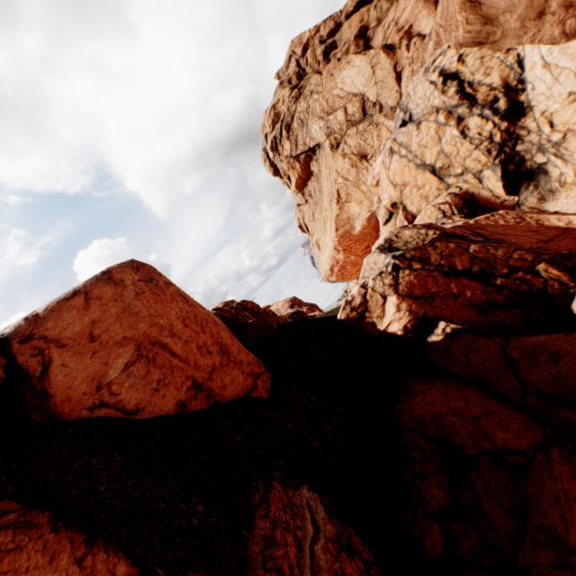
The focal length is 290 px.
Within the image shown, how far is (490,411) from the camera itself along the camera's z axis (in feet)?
19.5

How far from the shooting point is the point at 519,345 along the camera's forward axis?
6.64 m

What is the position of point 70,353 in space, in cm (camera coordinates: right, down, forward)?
(-462, 139, 612)

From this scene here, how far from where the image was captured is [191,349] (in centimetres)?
664

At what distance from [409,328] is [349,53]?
110ft

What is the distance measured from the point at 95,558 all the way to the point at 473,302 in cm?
993

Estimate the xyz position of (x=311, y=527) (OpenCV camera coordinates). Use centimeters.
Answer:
(40, 406, 487)

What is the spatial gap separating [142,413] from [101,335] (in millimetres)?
1928

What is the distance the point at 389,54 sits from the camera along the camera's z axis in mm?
25641

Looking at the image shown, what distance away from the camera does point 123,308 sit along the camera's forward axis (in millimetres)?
6625

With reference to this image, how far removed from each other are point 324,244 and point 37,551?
31255 mm

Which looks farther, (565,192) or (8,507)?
(565,192)

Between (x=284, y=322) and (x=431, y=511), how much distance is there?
23.3 ft

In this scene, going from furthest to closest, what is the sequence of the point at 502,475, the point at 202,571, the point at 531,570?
the point at 502,475 > the point at 202,571 > the point at 531,570

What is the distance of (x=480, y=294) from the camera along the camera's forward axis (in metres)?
8.52

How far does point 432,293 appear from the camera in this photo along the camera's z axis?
8805 millimetres

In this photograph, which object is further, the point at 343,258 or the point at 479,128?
the point at 343,258

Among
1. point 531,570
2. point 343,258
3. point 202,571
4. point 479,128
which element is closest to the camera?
point 531,570

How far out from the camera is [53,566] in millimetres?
4062

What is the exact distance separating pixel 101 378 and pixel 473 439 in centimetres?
762

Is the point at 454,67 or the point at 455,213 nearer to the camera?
the point at 455,213

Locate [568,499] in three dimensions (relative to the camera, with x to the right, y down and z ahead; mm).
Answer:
(4008, 3030, 4117)

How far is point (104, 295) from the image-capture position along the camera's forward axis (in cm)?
676
